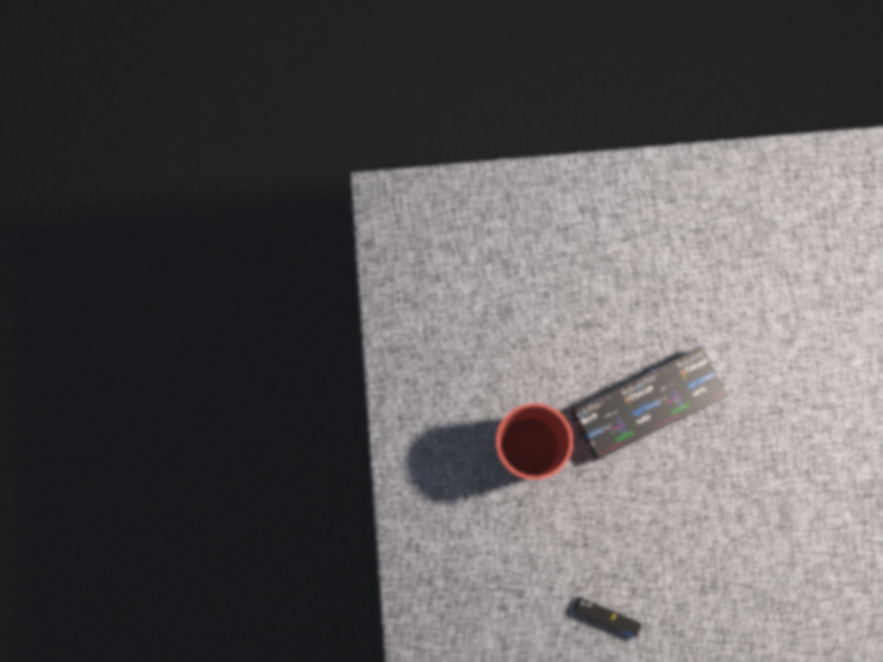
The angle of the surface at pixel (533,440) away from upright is 90°.
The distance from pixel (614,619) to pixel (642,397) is 20.5 cm.
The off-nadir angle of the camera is 8°.
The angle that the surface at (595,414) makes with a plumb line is 90°.
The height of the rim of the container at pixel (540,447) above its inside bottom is 10.9 cm.
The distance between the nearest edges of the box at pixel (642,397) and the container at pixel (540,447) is 2.0 cm.
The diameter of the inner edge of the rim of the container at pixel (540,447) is 6.0 cm.
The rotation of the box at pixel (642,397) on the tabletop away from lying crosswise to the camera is 26°.
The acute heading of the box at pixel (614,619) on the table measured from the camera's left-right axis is 23°.
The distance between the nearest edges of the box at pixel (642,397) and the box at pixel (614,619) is 12.7 cm.
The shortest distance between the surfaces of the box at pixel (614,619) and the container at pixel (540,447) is 11.6 cm.
